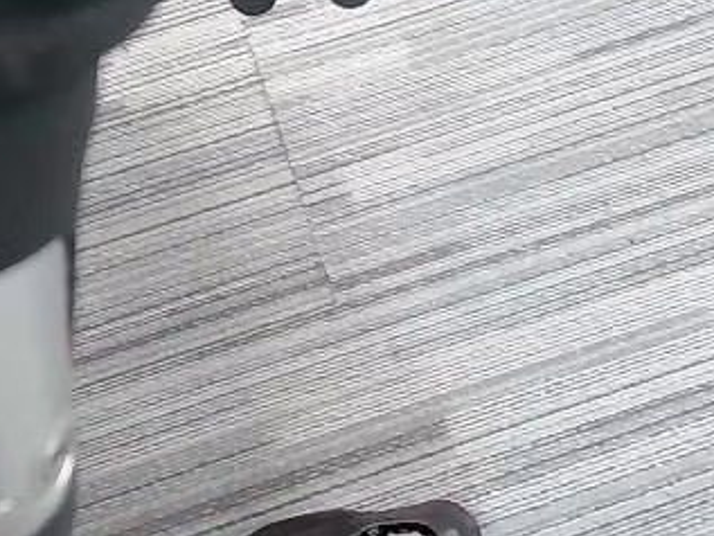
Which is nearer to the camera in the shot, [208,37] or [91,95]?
[91,95]

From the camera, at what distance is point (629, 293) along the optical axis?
2.003 ft

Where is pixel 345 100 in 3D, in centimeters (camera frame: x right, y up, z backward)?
(-0.9, 14.6, -61.8)

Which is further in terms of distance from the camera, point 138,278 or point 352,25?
point 352,25

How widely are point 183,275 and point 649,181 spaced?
0.386m

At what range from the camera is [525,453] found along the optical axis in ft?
1.896

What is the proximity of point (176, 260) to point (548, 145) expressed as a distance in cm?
32.4

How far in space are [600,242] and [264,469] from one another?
32.0 cm

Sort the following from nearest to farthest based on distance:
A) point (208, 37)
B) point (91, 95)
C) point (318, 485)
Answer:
point (91, 95) < point (318, 485) < point (208, 37)

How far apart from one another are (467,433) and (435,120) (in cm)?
25.4

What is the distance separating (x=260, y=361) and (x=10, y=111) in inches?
20.55

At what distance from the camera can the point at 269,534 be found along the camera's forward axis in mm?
524

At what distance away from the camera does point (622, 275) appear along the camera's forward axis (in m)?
0.613

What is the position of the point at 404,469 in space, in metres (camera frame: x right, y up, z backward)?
(0.032, -0.148, -0.565)

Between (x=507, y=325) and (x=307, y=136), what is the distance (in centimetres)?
22.0

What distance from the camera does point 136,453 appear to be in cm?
54.4

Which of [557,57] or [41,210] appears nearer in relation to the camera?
[41,210]

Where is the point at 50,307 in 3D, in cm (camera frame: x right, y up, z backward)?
(-3.2, -0.4, -7.2)

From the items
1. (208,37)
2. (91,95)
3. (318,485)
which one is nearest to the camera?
(91,95)

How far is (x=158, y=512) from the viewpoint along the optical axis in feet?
1.770

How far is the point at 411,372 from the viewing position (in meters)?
0.580

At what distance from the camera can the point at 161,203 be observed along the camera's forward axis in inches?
22.90

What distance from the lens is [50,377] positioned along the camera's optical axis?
7.7 centimetres
